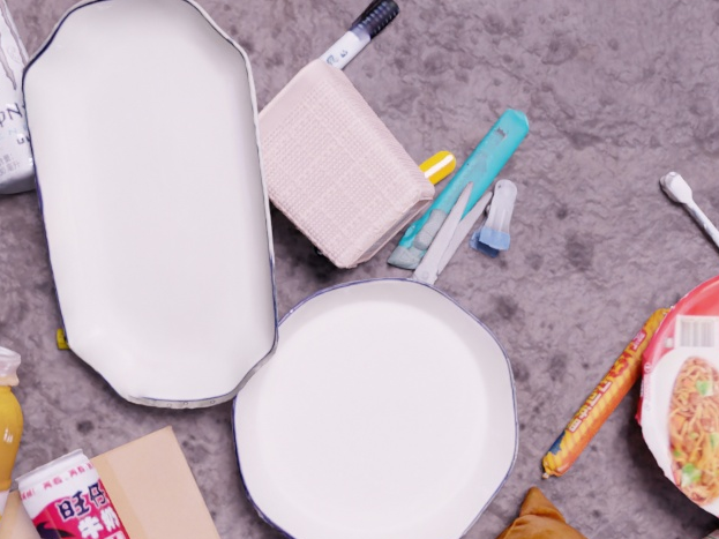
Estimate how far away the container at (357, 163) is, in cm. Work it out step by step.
Edges: (274, 96), (389, 239)
True size parallel to the image plane ~ 12.5 cm
Size in the image = sqrt((389 - 274)**2 + (239 - 96)**2) = 184 px
Focal length ~ 1060 px
Distance from the camera = focal length * true size / size in the image = 1060 * 12.5 / 184 = 72.0 cm
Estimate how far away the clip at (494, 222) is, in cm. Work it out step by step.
Edges: (515, 184), (485, 253)
True size parallel to the image plane ~ 5.6 cm
Size in the image = sqrt((515 - 485)**2 + (253 - 184)**2) = 75 px
Distance from the camera = focal length * true size / size in the image = 1060 * 5.6 / 75 = 79.1 cm
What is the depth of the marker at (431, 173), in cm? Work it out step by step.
Edges: (447, 149), (352, 266)
True size parallel to the image plane ~ 11.1 cm
Size in the image = sqrt((447 - 352)**2 + (266 - 149)**2) = 151 px
Distance from the camera = focal length * true size / size in the image = 1060 * 11.1 / 151 = 77.9 cm
